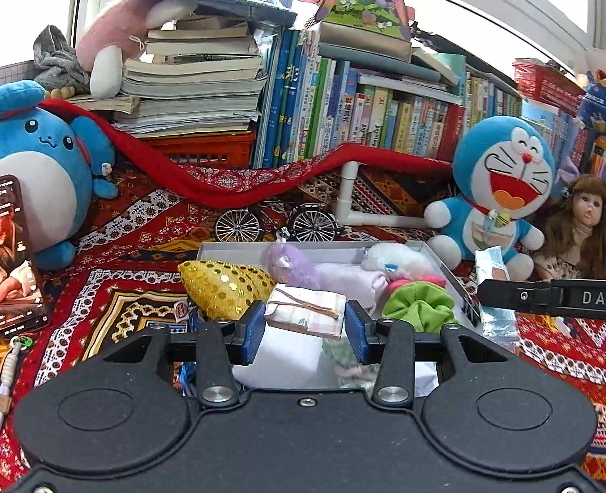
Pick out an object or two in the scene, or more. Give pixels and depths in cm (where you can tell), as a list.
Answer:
- white tray (437,259)
- folded checked cloth (306,312): 14.7 cm

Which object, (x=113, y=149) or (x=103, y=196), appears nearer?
(x=113, y=149)

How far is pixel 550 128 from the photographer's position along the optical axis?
47.6 centimetres

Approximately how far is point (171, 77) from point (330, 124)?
25.2 centimetres

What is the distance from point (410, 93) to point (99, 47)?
502 millimetres

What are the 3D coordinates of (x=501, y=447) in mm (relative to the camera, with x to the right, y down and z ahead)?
(37, 38, 37)

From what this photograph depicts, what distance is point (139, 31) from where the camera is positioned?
291 millimetres

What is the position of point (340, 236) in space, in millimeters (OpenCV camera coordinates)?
(58, -16, 457)

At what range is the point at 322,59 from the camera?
377mm

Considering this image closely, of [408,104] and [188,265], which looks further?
[408,104]

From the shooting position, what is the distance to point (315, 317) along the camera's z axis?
0.477 ft

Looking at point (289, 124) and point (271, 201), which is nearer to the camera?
point (289, 124)

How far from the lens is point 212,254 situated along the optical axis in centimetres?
34.0

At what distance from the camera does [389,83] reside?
41.3cm

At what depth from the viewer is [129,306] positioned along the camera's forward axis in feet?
0.894

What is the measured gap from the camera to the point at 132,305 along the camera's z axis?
0.274m

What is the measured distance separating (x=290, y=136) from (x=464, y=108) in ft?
1.044

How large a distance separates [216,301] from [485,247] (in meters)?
0.382
